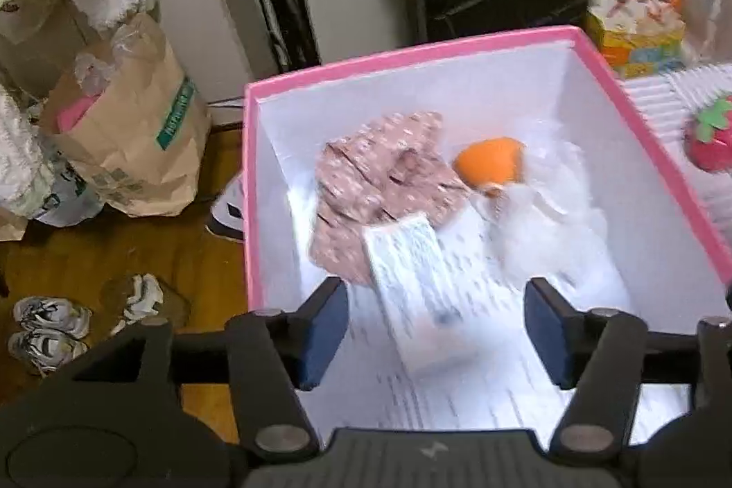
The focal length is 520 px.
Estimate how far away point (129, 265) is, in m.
1.08
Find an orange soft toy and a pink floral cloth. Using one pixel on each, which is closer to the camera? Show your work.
Orange soft toy: at (487, 163), depth ≈ 34.1 cm
Pink floral cloth: at (376, 176), depth ≈ 30.4 cm
Compare the depths: 30.4 < 34.1
Closer: pink floral cloth
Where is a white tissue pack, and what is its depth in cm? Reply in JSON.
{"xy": [418, 287], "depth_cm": 28.9}
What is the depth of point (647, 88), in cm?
43.1
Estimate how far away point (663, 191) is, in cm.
24.5
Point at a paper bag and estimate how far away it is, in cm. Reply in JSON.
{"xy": [127, 135], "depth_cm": 83.2}
